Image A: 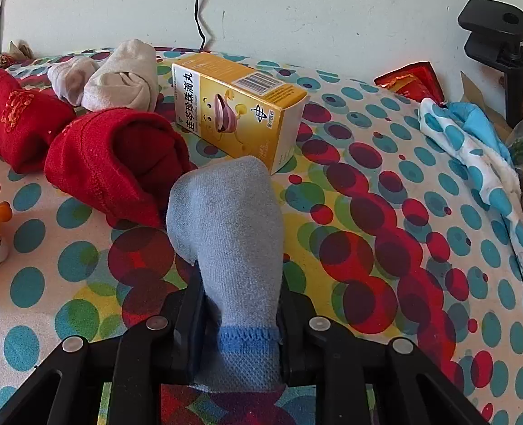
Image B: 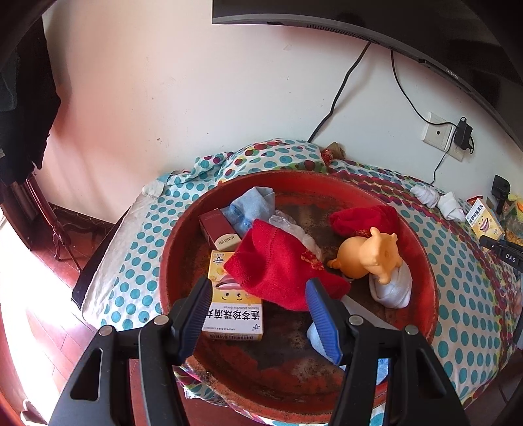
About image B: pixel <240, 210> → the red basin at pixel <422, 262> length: 25.1 centimetres
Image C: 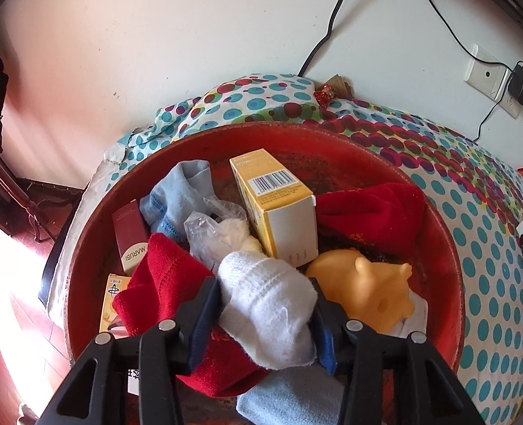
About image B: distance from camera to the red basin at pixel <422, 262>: 19.5 centimetres
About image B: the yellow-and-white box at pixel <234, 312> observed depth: 15.6 centimetres
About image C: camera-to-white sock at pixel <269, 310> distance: 8.2 centimetres
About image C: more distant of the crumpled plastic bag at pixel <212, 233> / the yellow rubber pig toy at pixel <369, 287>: the crumpled plastic bag
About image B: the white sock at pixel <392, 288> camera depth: 16.7 centimetres
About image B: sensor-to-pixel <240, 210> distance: 24.5 centimetres
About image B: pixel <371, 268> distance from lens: 16.5 centimetres
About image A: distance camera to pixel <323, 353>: 7.0 centimetres
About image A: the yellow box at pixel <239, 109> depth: 14.8 centimetres
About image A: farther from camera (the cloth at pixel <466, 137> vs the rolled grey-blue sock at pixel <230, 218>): the cloth
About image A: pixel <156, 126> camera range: 11.0 centimetres
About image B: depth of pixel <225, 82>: 38.3 centimetres
